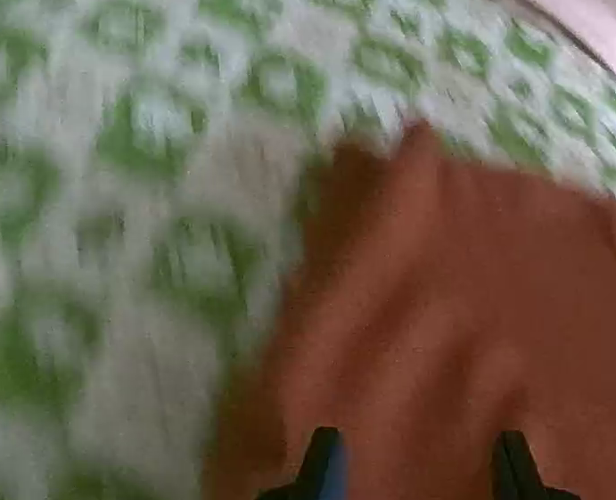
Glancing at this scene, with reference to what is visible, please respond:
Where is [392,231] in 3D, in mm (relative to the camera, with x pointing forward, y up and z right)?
(199, 7, 31)

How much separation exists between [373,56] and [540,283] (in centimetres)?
14.2

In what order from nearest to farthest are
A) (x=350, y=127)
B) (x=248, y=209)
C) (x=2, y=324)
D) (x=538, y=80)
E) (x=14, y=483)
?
(x=14, y=483) < (x=2, y=324) < (x=248, y=209) < (x=350, y=127) < (x=538, y=80)

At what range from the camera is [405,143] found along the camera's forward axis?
0.236 meters

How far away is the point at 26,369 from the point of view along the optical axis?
149 millimetres

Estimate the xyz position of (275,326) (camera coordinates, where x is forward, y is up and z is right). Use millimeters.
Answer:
(170, -24, -10)

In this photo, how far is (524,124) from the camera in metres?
0.285

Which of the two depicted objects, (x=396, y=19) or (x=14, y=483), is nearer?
(x=14, y=483)

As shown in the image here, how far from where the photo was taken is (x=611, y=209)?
0.250 meters

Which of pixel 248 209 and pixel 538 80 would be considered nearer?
pixel 248 209

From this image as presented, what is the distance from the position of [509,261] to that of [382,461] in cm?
10.4

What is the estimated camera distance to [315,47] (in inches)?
10.18

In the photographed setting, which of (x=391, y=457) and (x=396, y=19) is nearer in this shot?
(x=391, y=457)

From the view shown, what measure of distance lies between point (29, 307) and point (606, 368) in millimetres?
220

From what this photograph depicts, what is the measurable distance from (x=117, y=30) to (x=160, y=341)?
146mm

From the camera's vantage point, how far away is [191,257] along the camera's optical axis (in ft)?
0.616

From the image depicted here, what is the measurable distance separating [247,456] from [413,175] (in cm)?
12.9

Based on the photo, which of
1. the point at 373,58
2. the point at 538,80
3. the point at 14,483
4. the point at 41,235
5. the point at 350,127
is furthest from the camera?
the point at 538,80

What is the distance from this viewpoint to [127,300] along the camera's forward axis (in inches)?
6.76

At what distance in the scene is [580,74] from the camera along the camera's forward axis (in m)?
0.327

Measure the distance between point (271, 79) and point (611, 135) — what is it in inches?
9.06

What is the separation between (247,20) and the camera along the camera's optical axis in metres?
0.255

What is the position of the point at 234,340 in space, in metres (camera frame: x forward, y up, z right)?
(0.176, -0.028, -0.024)
